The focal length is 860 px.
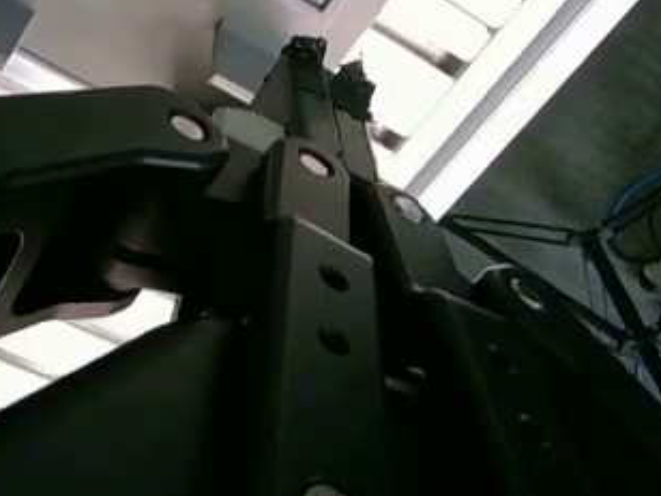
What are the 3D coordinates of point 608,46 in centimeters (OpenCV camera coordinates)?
(41.1, -30.1, 128.5)

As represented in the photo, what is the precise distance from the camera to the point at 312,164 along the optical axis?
121 millimetres

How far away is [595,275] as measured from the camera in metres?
1.350

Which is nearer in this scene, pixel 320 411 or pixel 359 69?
pixel 320 411

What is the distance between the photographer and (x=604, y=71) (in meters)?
1.313

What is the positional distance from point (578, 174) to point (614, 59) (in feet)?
0.689

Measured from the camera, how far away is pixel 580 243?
1.356m

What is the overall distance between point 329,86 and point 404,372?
0.078 metres

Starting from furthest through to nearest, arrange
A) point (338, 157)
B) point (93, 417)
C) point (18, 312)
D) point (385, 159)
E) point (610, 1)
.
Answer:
1. point (385, 159)
2. point (610, 1)
3. point (338, 157)
4. point (18, 312)
5. point (93, 417)

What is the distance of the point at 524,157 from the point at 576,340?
4.333ft

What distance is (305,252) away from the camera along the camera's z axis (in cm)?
9.6

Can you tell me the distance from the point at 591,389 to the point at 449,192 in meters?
0.265

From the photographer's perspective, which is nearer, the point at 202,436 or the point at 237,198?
the point at 202,436

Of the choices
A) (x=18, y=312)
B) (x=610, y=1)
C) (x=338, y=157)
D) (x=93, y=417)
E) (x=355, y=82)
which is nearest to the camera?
(x=93, y=417)

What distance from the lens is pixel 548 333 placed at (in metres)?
0.117

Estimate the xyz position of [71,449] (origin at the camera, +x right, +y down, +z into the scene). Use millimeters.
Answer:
(-21, 16, 69)

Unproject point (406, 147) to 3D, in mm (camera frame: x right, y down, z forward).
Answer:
(31, -42, 356)

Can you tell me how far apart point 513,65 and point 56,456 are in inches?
11.76

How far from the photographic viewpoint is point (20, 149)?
9.1 cm

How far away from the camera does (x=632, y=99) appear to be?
1347 millimetres

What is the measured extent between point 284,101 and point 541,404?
0.079 metres

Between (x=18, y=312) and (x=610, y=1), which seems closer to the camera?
(x=18, y=312)

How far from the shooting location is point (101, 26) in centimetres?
30.6
